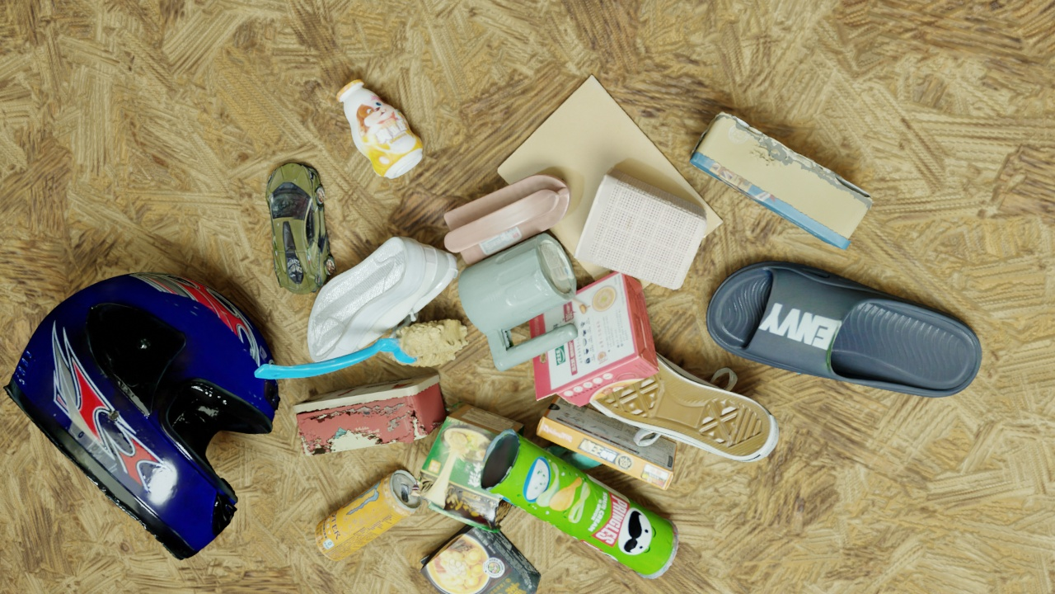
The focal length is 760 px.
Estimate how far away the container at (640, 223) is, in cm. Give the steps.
Opposite edges: (588, 213), (696, 254)
Actual size ≈ 11.7 cm
Apparent size = √((696 − 588)² + (254 − 213)²) = 116 px
Depth = focal length × actual size / apparent size = 760 × 11.7 / 116 = 76.7 cm
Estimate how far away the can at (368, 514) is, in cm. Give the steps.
Opposite edges: (318, 549), (417, 482)
Actual size ≈ 15.3 cm
Apparent size = √((417 − 318)² + (549 − 482)²) = 120 px
Depth = focal length × actual size / apparent size = 760 × 15.3 / 120 = 96.9 cm
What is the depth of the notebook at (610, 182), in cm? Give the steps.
Opposite edges: (540, 124), (682, 284)
Actual size ≈ 23.1 cm
Apparent size = √((682 − 540)² + (284 − 124)²) = 214 px
Depth = focal length × actual size / apparent size = 760 × 23.1 / 214 = 82.0 cm
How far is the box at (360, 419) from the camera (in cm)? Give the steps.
Opposite edges: (298, 429), (444, 404)
Actual size ≈ 17.9 cm
Apparent size = √((444 − 298)² + (429 − 404)²) = 148 px
Depth = focal length × actual size / apparent size = 760 × 17.9 / 148 = 91.9 cm
